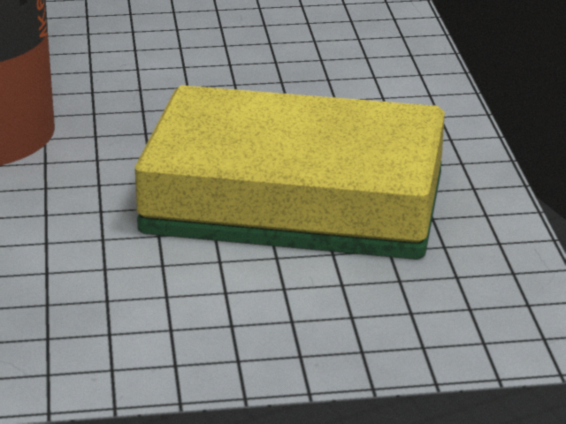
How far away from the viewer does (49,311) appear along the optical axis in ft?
1.67

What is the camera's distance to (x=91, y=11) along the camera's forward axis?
2.328 feet

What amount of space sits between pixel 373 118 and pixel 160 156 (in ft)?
0.25

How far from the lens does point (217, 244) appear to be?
54.4 cm

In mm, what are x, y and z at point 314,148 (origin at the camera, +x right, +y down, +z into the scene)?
(10, -21, 546)

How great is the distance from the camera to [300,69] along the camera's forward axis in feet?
2.17

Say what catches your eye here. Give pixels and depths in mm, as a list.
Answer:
- sponge [292,171]: 532 mm

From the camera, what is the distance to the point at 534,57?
2605 mm

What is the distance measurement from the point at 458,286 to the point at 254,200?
7.1cm

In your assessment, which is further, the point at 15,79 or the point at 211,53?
the point at 211,53

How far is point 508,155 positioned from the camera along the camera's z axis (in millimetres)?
598

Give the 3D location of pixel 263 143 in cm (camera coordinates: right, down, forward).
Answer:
(-0.7, -2.3, 54.9)

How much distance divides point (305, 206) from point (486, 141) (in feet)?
0.34

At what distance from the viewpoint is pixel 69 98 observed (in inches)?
25.06

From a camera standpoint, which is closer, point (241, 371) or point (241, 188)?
point (241, 371)

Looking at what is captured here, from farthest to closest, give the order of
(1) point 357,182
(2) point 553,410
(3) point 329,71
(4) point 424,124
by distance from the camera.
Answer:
(3) point 329,71, (4) point 424,124, (1) point 357,182, (2) point 553,410

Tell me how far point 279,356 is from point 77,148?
0.490 ft

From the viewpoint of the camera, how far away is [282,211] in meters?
0.53
